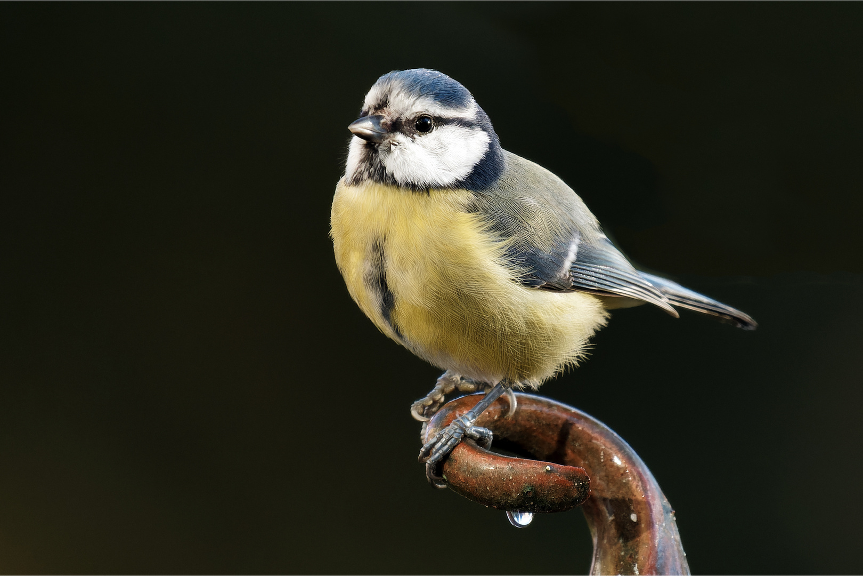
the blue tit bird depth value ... 21.9 centimeters.
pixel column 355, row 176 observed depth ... 21.9 centimeters.
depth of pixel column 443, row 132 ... 21.3 centimeters.
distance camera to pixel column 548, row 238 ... 23.7 centimeters.
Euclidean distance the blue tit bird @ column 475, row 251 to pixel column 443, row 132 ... 2.6 centimeters.
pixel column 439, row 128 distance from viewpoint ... 21.2 centimeters.
